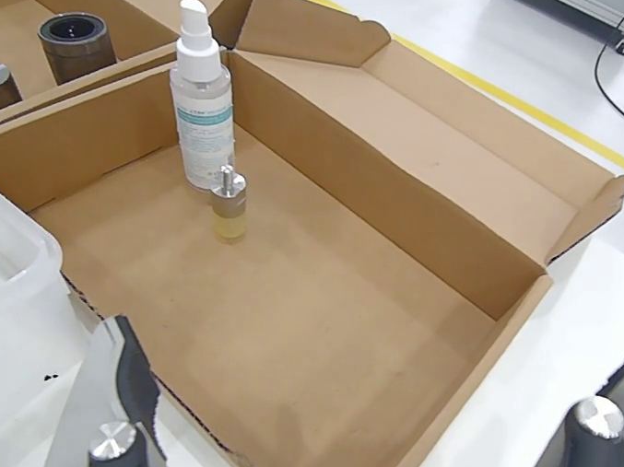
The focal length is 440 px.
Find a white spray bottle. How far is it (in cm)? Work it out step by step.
Position in the image: (200, 81)
Edge pixels: (173, 96), (230, 90)
Size in the image = √((230 - 173)² + (96 - 90)²) = 57 px
True size ≈ 3.8 cm
Depth = focal length · true size / size in the image = 440 · 3.8 / 57 = 29.3 cm
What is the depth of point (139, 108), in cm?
33.9
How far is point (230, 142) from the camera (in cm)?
33.8
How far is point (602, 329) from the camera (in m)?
0.371
